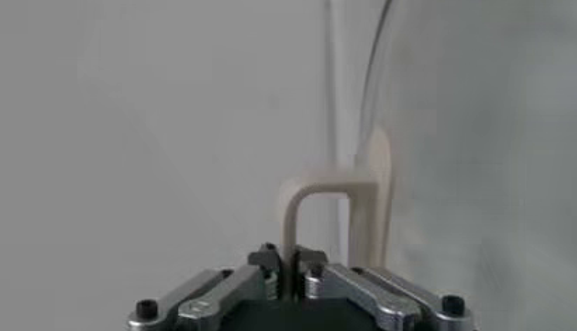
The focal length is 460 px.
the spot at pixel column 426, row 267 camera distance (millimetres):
336
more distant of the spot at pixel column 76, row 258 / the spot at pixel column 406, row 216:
spot at pixel column 76, row 258
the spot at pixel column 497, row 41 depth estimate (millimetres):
227
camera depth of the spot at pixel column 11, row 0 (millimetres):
485
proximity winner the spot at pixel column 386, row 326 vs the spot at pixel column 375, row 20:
spot at pixel column 386, row 326
